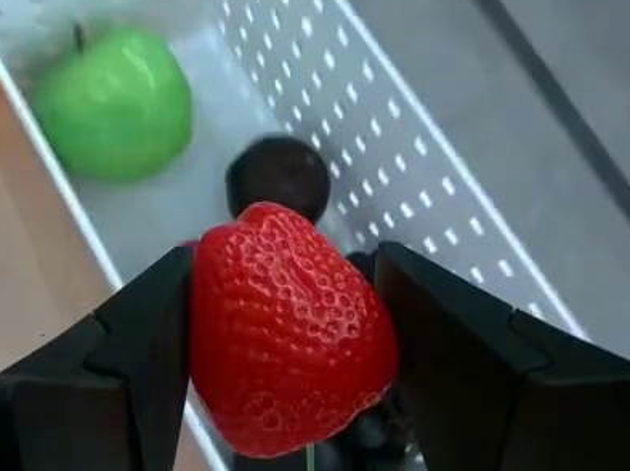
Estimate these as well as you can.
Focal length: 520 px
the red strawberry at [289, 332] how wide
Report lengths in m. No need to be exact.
I'd estimate 0.04 m.

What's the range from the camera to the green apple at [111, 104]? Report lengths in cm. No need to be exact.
Estimated at 24 cm.

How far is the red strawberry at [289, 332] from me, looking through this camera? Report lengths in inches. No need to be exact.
Its depth is about 3 in.

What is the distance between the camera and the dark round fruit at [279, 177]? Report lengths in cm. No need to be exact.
I'd estimate 27 cm.

